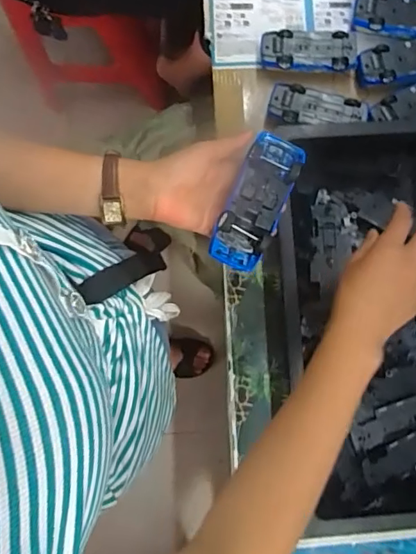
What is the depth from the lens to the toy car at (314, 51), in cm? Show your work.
Edge pixels: (259, 49), (356, 52)
Physical size parallel to the image plane ~ 13.6 cm
Apparent size = sqrt((356 - 259)**2 + (52 - 49)**2) = 97 px
Focal length ~ 480 px
Distance from the camera = focal length * physical size / apparent size = 480 * 13.6 / 97 = 67.3 cm
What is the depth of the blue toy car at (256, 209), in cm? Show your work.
Edge pixels: (283, 139), (227, 267)
Physical size parallel to the image plane ~ 13.5 cm
Apparent size = sqrt((283 - 227)**2 + (267 - 139)**2) = 140 px
Distance from the camera = focal length * physical size / apparent size = 480 * 13.5 / 140 = 46.3 cm
